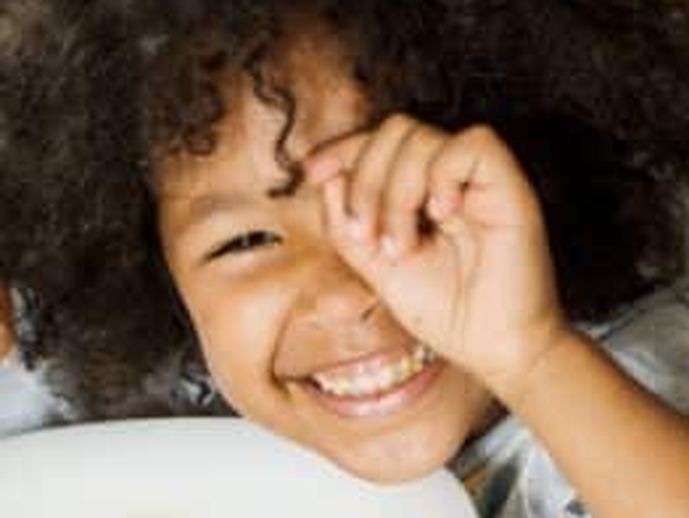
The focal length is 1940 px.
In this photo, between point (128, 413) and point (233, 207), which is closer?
point (233, 207)

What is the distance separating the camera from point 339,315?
3.02ft

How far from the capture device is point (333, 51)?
923 millimetres

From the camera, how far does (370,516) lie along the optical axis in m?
0.92

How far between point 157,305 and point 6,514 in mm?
184

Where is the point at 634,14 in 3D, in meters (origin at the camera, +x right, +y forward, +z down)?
(0.15, 1.01, -0.13)

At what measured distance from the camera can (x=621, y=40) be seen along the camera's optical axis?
997mm

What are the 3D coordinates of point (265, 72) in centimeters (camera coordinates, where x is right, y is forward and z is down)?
(-4, 91, -9)

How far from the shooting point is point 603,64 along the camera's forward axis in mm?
973

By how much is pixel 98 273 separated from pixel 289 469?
0.19m

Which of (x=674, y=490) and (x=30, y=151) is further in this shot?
(x=30, y=151)

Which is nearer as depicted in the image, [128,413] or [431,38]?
[431,38]

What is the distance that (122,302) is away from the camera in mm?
1078

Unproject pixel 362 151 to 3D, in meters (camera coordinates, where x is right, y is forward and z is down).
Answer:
(0.01, 0.87, -0.05)

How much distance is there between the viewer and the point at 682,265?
108 cm

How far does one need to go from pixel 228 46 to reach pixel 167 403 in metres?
0.30

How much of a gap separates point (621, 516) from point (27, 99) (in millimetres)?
402

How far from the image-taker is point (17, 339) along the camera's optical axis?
1100 mm

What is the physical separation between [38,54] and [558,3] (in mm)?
273

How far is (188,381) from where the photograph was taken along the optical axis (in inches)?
45.0

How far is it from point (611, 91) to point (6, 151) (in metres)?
0.33
